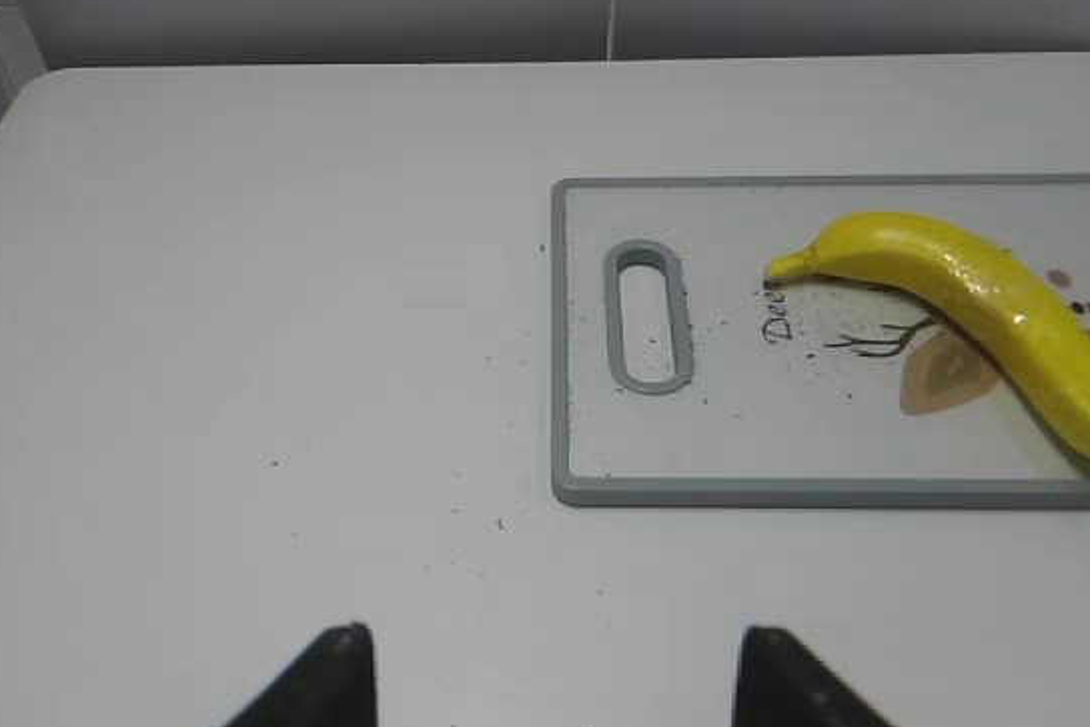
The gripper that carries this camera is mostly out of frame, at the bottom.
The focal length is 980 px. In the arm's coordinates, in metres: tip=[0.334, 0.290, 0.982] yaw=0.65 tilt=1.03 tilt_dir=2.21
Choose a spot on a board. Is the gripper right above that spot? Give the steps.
Board: pixel (592, 349)
Going straight down, the gripper lands: below the picture
Gap right in the picture ≈ 0.028 m
Gap up in the picture ≈ 0.279 m
Picture right, in the arm's axes = (cos(yaw), sin(yaw)) = (cos(0.65), sin(0.65)) = (0.796, 0.605)
Picture up, in the arm's axes = (-sin(yaw), cos(yaw)) = (-0.605, 0.796)
Move = gap right × picture right + gap up × picture up = 0.028 × (0.796, 0.605) + 0.279 × (-0.605, 0.796) = (-0.147, 0.239) m
New position = tip + move = (0.334, 0.290) + (-0.147, 0.239) = (0.187, 0.529) m
Distance to move = √((-0.147)² + 0.239²) = 0.281 m
Lined up (within 0.02 m)? 0.281 ≥ 0.02, so no
